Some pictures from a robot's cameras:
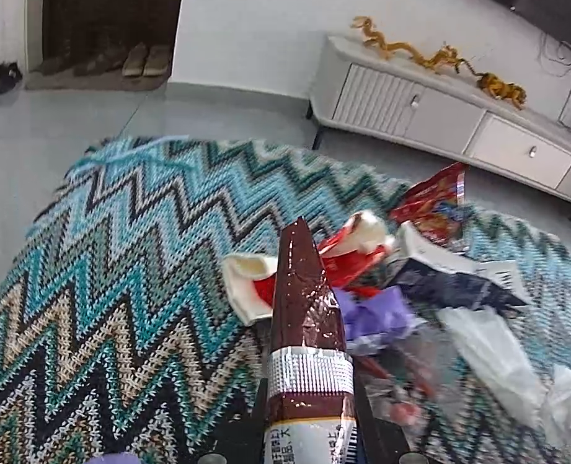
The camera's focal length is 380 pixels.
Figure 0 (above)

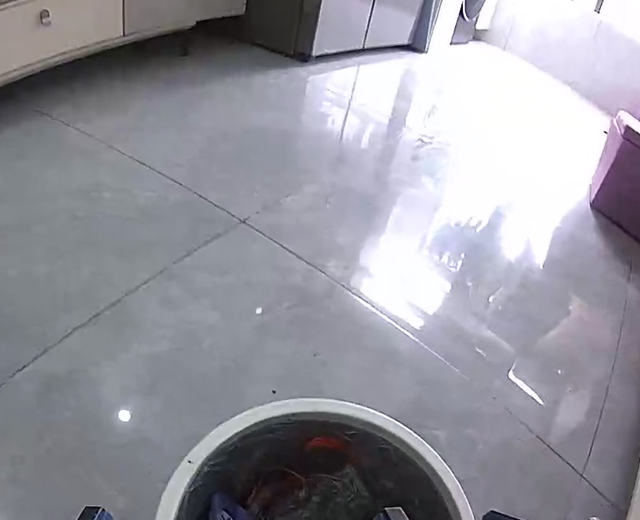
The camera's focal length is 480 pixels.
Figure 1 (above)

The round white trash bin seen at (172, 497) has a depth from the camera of 0.286 m.
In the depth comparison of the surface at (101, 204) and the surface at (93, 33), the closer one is the surface at (101, 204).
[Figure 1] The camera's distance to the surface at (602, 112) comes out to 3.049 m.
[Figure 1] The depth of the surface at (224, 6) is 1.667 m.
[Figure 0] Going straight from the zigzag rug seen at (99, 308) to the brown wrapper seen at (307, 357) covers 0.176 m.
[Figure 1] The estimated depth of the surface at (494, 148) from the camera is 1.596 m.
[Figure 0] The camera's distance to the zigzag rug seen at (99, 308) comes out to 0.219 m.
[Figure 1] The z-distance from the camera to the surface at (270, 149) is 1.197 m.
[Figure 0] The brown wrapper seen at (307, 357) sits 0.095 m from the camera.
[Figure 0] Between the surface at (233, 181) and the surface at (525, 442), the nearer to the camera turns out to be the surface at (525, 442).
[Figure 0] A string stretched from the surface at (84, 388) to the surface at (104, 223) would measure 0.136 m.
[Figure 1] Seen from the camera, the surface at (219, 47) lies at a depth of 1.808 m.
